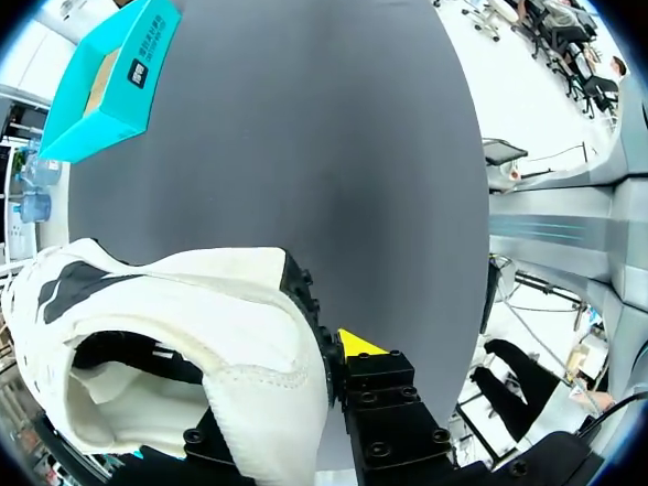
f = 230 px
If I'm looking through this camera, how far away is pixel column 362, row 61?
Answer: 33.0 centimetres
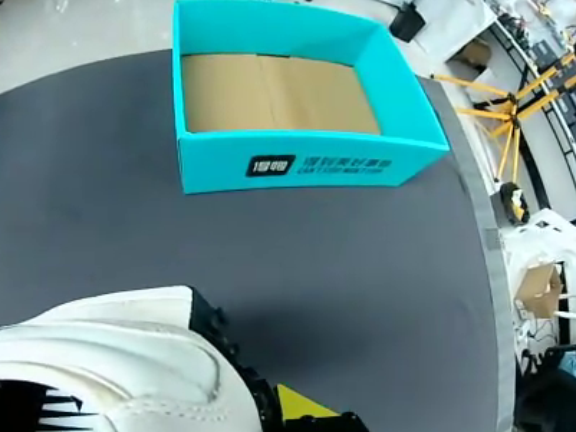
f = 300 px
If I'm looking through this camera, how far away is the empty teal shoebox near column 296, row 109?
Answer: 50.6 centimetres
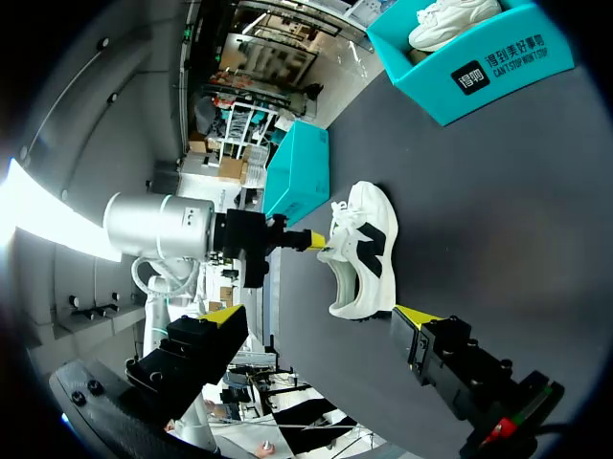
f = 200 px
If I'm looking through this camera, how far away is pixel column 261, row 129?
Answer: 342.6 centimetres
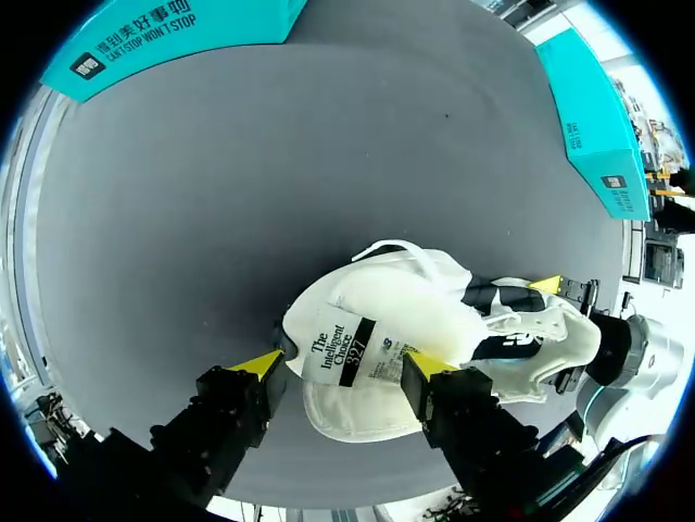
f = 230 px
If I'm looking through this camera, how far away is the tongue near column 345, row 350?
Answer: 12.4 centimetres
